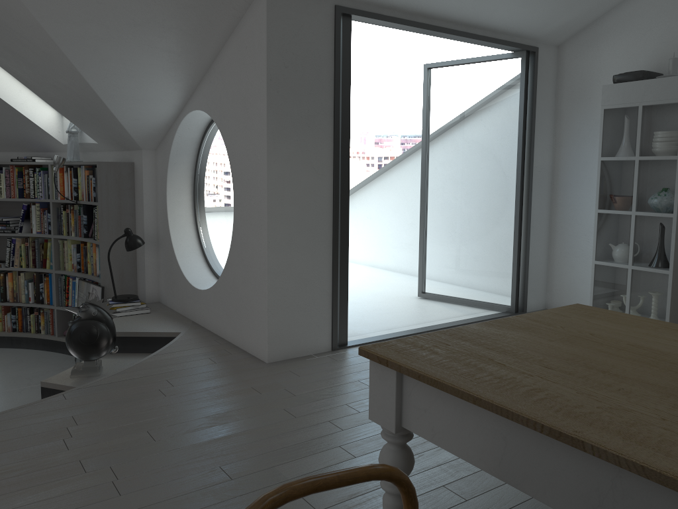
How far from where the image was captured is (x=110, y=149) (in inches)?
240

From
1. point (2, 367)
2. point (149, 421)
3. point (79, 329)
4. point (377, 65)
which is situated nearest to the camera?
point (149, 421)

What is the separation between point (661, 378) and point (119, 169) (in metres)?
5.29

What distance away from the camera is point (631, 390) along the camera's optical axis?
1292 millimetres

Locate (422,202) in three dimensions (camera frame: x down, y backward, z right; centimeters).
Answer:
(-35, -596, 84)

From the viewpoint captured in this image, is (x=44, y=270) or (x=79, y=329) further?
(x=44, y=270)

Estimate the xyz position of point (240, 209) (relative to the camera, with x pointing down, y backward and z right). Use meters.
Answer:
(-0.19, -4.16, -0.70)

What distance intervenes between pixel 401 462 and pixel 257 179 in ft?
8.64

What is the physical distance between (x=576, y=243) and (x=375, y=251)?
3.13 meters

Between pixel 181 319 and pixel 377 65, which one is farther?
pixel 377 65

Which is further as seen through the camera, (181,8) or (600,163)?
(600,163)

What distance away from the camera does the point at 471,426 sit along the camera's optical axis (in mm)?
1331

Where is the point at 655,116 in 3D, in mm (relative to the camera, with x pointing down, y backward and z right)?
(-4751, -23277, 12565)

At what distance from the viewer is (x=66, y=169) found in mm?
6139

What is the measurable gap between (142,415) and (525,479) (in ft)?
7.79

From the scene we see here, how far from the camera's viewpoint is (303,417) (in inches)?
121

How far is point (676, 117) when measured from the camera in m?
23.0

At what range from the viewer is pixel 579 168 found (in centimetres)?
529

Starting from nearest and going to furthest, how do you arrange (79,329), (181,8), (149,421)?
1. (149,421)
2. (181,8)
3. (79,329)

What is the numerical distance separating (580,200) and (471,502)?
370 centimetres

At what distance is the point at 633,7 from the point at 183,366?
14.7 ft

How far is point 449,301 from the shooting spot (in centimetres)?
584

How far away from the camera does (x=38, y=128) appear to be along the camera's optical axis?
6.14m
